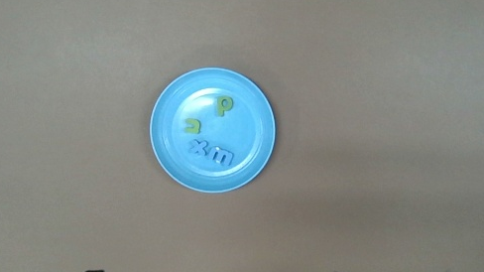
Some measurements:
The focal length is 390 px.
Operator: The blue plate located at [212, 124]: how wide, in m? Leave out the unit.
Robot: 0.198
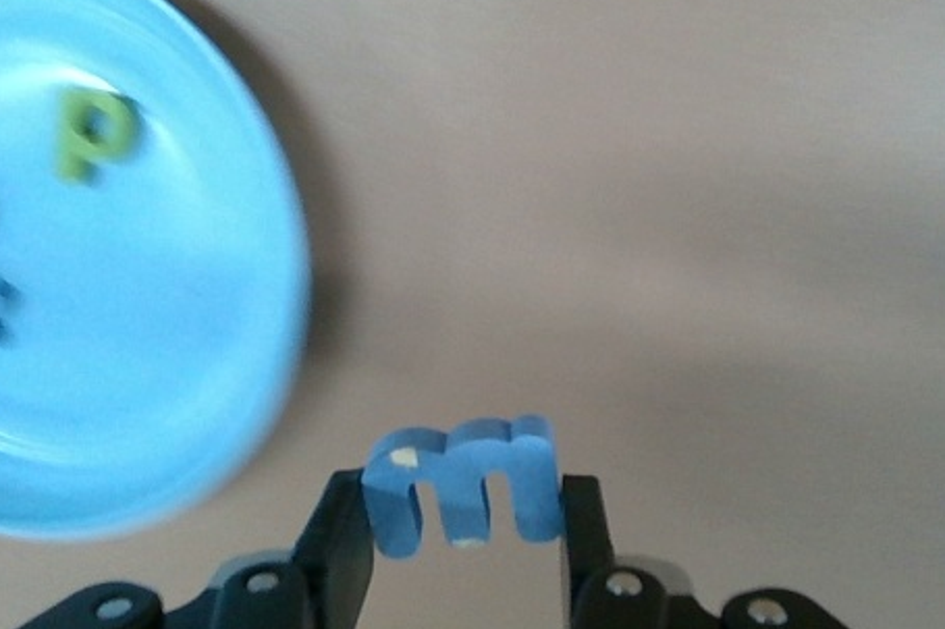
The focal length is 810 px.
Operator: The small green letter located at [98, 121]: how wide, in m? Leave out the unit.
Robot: 0.025
